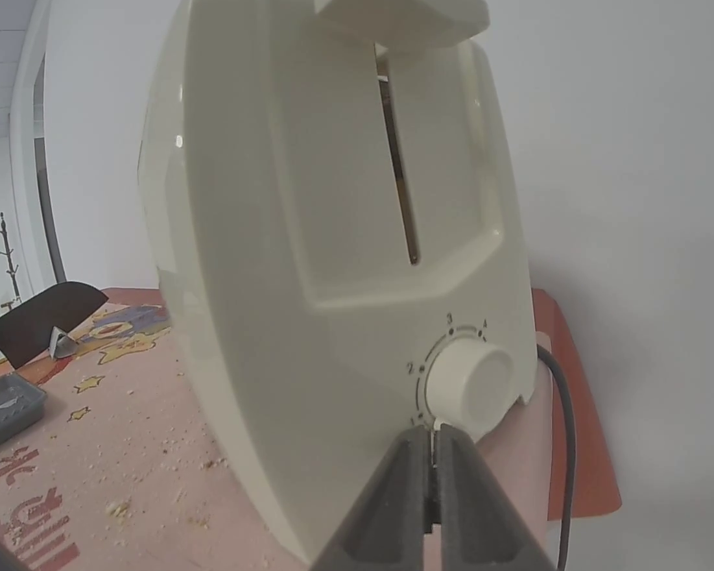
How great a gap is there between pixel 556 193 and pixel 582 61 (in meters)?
0.11

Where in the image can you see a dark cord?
[571, 460]

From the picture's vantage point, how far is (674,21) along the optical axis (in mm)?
132

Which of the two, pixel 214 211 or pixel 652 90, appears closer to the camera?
pixel 214 211

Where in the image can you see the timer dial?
(471,385)

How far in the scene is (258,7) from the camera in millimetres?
64

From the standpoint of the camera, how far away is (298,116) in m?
0.07

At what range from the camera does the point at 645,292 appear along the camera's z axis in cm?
22.1

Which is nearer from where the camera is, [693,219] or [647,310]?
[693,219]

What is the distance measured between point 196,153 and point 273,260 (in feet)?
0.09

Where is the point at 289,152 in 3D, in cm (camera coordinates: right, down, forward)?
(-1.6, -2.9, 7.3)

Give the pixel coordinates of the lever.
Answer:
[404,2]

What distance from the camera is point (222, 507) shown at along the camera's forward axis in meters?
0.12

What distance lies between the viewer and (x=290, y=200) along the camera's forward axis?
2.93 inches

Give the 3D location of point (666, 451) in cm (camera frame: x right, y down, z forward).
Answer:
(34.3, 20.7, 26.4)

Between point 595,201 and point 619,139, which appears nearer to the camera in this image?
point 619,139

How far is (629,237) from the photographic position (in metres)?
0.22

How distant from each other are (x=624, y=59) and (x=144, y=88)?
0.78 meters

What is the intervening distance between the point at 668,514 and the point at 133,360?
2.131ft

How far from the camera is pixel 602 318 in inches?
9.95
